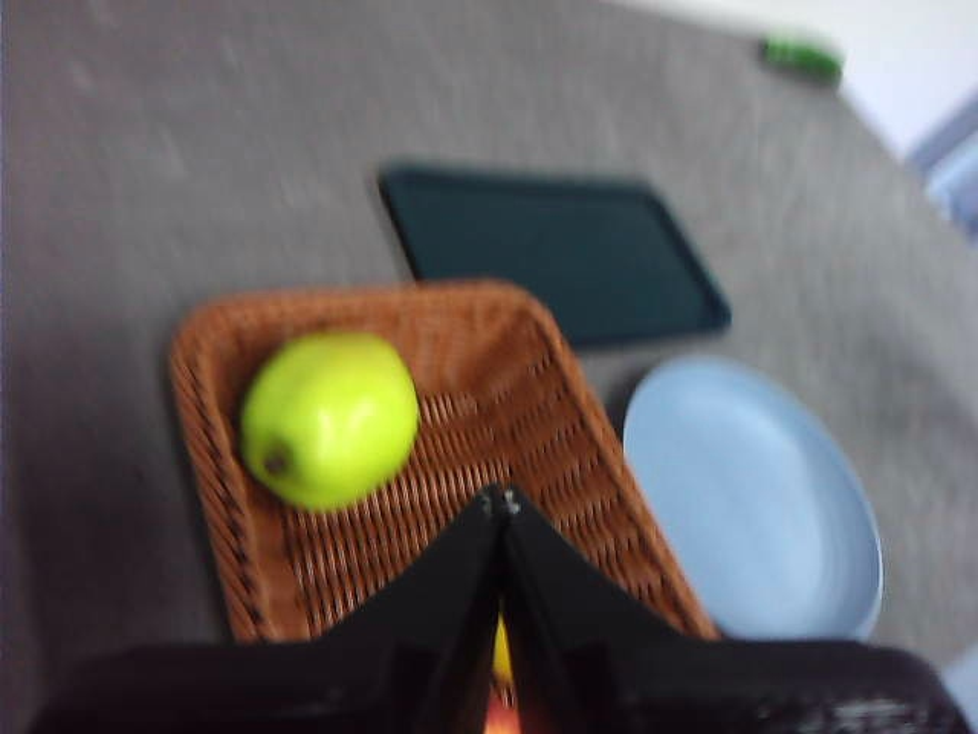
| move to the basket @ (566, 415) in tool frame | Right 3.5 cm, down 8.1 cm and forward 22.2 cm. |
